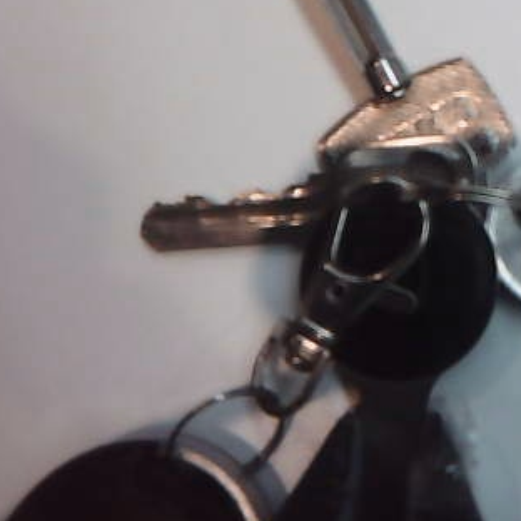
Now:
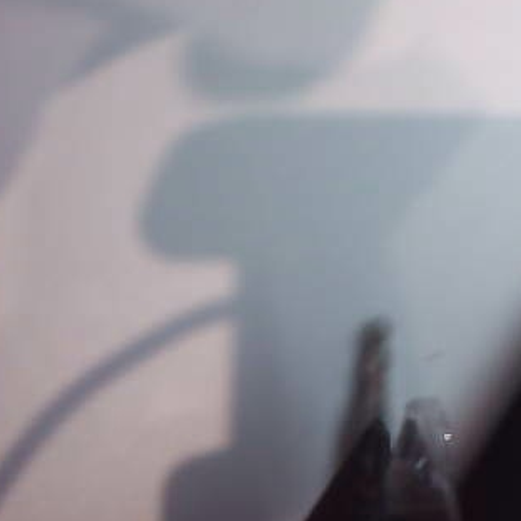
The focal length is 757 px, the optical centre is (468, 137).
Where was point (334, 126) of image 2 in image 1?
out of view
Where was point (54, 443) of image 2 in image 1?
out of view
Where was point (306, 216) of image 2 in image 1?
out of view
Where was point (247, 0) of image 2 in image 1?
out of view
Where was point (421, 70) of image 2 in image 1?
out of view
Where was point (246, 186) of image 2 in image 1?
out of view
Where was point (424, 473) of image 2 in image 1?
on the gripper
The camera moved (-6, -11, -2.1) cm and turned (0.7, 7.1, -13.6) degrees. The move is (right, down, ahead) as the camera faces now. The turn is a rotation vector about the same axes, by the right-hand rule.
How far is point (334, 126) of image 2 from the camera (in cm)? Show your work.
In image 1: out of view, so can't triangulate
Estimated depth ≈ 14.3 cm
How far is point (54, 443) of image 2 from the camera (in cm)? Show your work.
In image 1: out of view, so can't triangulate
Estimated depth ≈ 12.5 cm
